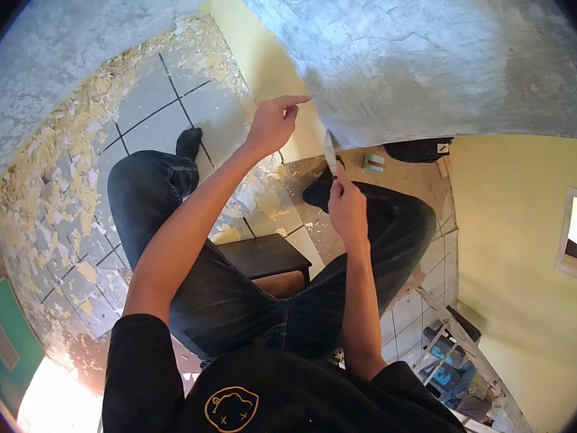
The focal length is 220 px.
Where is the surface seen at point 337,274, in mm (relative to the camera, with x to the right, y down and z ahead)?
(111, 131, 485)

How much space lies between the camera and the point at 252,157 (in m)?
0.309

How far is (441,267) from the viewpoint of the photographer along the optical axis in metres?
1.281

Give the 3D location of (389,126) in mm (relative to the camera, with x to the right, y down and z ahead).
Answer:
(150, -136, 289)

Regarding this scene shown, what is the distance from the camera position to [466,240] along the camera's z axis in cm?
117.6

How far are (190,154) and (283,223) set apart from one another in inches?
17.90

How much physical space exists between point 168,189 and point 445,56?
15.82 inches

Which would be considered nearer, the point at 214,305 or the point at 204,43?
the point at 214,305

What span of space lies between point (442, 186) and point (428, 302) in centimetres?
72.8

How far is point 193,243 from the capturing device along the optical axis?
28.8cm

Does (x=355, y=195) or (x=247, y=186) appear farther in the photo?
(x=247, y=186)

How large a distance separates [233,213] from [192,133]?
1.137 feet

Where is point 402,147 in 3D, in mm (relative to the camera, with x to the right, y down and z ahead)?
(544, -334, 932)

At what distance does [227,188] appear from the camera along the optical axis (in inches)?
12.03

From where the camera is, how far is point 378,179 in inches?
39.46

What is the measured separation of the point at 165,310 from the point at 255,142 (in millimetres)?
266

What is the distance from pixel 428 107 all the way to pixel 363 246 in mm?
233

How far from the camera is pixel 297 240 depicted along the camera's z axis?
36.63 inches

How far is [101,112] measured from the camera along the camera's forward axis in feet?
1.910

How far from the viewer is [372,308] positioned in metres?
0.351
